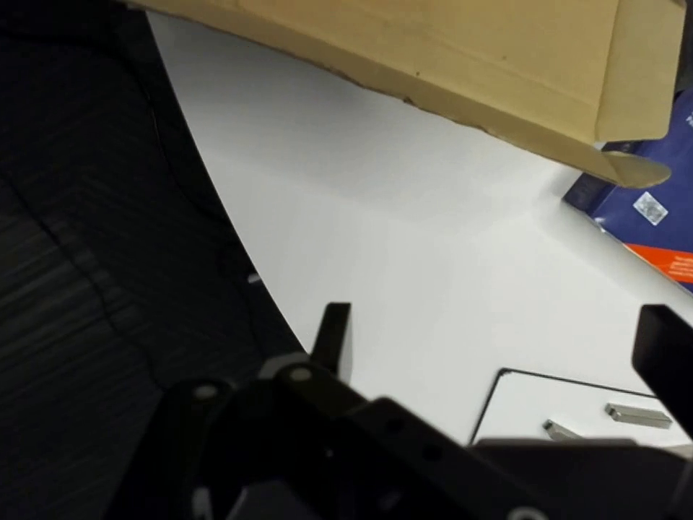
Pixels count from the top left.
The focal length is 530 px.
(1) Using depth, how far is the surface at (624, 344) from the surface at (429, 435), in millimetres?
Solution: About 423 millimetres.
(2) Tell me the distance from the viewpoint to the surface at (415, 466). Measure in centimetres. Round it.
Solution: It's roughly 8 centimetres from the lens.
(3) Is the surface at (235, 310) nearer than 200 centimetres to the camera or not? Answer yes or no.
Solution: Yes
